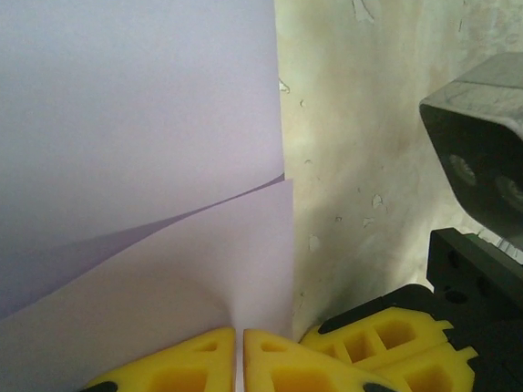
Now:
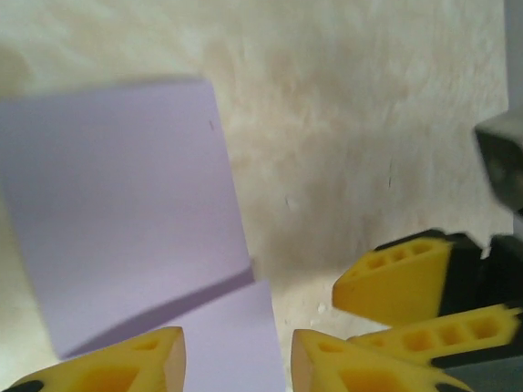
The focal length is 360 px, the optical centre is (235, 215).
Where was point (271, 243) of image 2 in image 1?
[328, 76]
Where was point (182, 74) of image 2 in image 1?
out of view
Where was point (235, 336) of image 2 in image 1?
[269, 241]
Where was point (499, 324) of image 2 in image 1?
moved
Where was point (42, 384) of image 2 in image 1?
on the gripper
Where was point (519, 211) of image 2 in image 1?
moved
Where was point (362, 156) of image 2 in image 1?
out of view
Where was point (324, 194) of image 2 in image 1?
[398, 11]
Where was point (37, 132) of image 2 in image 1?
out of view
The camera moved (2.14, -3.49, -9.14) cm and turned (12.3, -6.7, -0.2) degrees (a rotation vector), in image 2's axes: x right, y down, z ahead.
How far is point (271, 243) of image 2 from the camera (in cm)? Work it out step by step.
Match in image 1: (328, 76)
Lens distortion: small
Corrected for the turn = (328, 76) rotated by (-12.3, 6.7, 0.2) degrees = (368, 156)
Parallax in x = 368 − 271 = 97 px
Pixels from centre = 368 − 235 = 133 px
Depth = (focal length × move right − pixels from centre × move ahead) ÷ parallax = (360 × 2.14 − 133 × (-9.14)) ÷ 97 = (770.4 − (-1215.62)) ÷ 97 = 1986.02 ÷ 97 = 20.5 cm
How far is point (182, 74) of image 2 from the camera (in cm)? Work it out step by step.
Match in image 1: out of view, so can't triangulate
Estimated depth ≈ 16.8 cm
